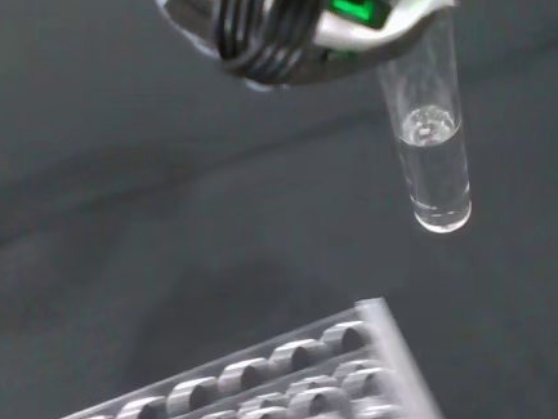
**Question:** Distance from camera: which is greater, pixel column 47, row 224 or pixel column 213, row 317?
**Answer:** pixel column 47, row 224

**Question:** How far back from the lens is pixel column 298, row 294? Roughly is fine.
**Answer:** 45 cm

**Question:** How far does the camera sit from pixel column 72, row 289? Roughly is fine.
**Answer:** 48 cm

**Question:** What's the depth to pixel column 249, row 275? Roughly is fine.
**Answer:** 46 cm

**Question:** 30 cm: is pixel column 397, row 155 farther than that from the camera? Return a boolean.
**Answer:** true

